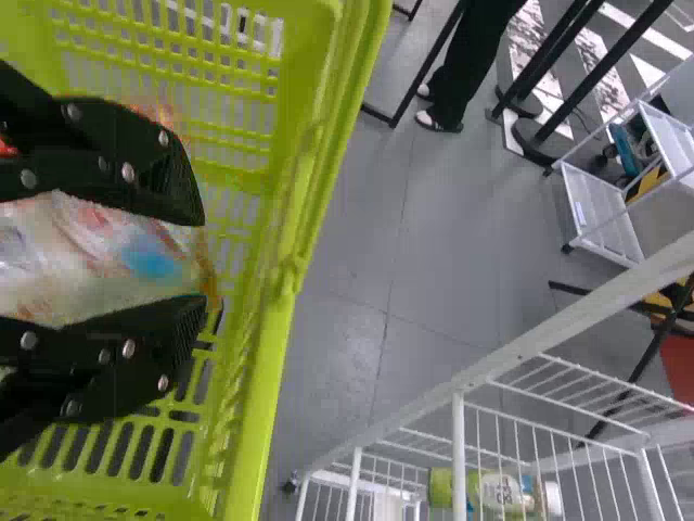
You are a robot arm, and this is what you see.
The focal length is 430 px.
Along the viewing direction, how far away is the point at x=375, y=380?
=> Roughly 1.19 m
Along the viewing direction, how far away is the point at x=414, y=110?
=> Roughly 2.06 m
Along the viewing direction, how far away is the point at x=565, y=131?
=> Roughly 2.51 m
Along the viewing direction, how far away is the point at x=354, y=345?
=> Roughly 1.23 m
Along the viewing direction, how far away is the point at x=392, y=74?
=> Roughly 2.14 m
